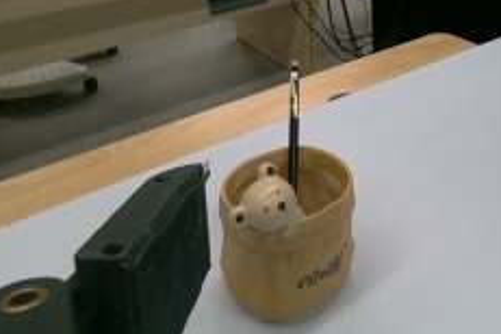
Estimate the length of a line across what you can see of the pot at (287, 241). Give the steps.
Physical size ≈ 7.2 cm
Edge pixels: (224, 233), (350, 233)
Size in pixels = 350 − 224 = 126 px
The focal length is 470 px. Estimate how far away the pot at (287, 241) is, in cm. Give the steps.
Depth = focal length × physical size ÷ size in pixels = 470 × 7.2 ÷ 126 = 26.9 cm
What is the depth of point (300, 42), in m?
1.800
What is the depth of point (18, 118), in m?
1.684
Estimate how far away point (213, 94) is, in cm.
178.9
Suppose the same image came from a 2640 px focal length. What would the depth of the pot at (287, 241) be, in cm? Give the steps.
Depth = focal length × physical size ÷ size in pixels = 2640 × 7.2 ÷ 126 = 150.9 cm
